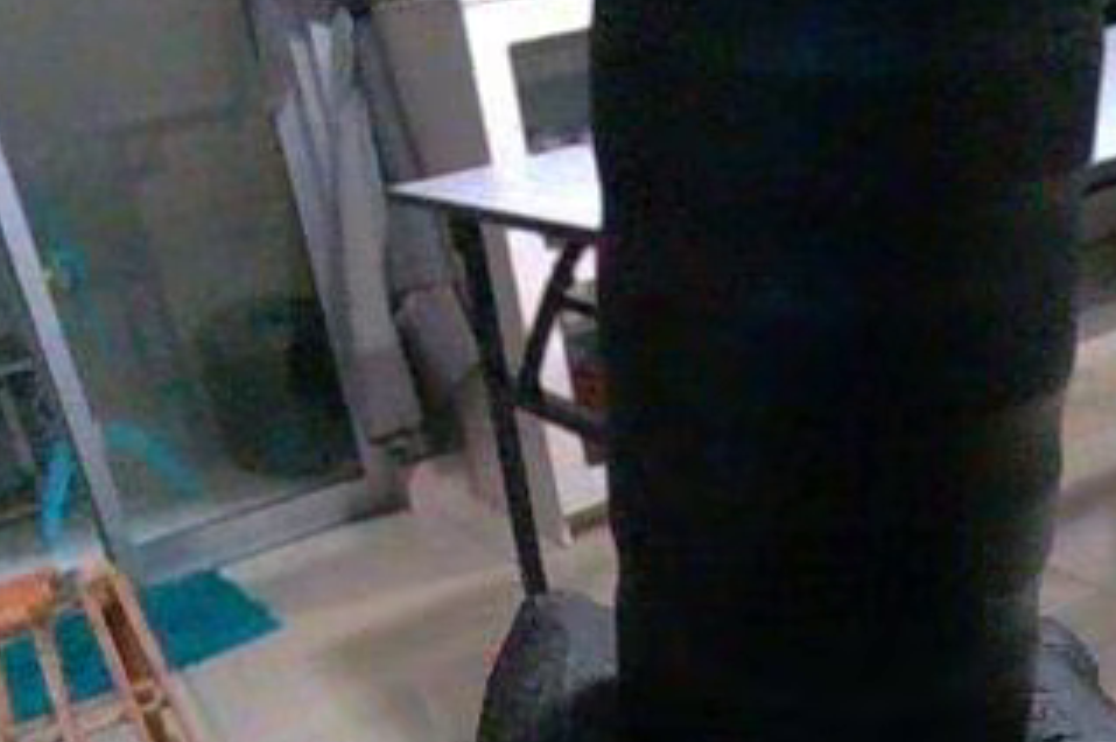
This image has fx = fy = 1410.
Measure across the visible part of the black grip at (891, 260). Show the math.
Physical size ~ 2.2 cm
Endpoints: (603, 260), (1075, 260)
Apparent size = 1075 - 603 = 472 px
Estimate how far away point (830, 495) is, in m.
0.064
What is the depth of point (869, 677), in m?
0.067
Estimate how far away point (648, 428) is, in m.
0.067
